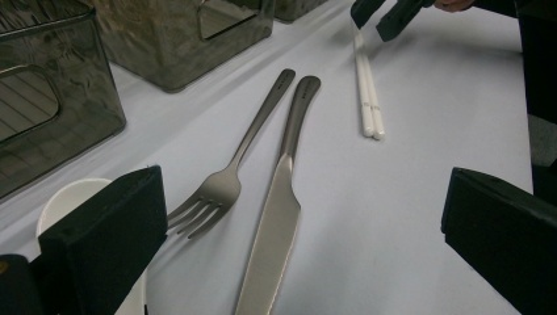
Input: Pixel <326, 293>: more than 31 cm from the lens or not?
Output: no
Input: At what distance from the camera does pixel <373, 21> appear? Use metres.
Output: About 0.372 m from the camera.
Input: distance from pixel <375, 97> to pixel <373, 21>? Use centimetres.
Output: Looks like 17.6 cm.
